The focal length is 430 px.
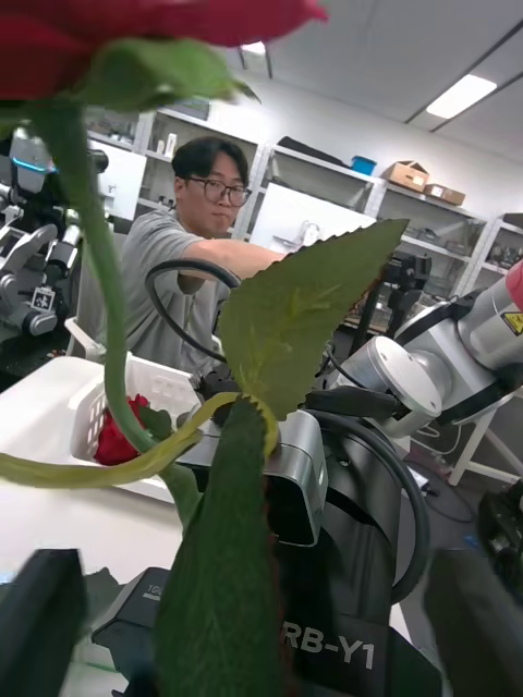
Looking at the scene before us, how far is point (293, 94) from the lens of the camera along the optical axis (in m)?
5.554

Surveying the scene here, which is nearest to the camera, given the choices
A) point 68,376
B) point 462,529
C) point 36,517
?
point 36,517

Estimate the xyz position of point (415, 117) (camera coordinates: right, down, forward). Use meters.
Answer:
(1.997, -2.964, 5.404)

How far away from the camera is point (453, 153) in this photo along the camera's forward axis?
5.422 metres

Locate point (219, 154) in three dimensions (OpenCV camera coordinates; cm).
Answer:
(-9.5, -46.7, 101.9)

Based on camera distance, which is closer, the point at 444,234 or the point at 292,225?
the point at 292,225

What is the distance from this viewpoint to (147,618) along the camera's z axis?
13.9cm

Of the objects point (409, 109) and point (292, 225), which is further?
point (409, 109)

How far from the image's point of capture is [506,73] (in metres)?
3.924

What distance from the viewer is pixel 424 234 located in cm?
546.8

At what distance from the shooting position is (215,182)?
3.383 feet

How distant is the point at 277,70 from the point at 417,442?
484.8cm

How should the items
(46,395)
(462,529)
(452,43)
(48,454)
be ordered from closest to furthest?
(48,454)
(46,395)
(462,529)
(452,43)

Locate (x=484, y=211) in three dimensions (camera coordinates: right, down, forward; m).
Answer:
(2.906, -1.772, 5.472)

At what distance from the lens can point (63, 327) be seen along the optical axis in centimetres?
254.1

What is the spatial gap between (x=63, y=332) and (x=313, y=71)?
451.0 centimetres

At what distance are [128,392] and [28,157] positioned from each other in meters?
1.615

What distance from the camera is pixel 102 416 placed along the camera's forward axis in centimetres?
74.8

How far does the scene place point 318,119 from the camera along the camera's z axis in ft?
18.372

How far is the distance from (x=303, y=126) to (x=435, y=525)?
5.189 meters

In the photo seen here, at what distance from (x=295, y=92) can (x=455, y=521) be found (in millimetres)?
5422

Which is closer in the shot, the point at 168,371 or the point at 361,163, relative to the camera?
the point at 168,371

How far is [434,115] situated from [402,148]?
498 mm
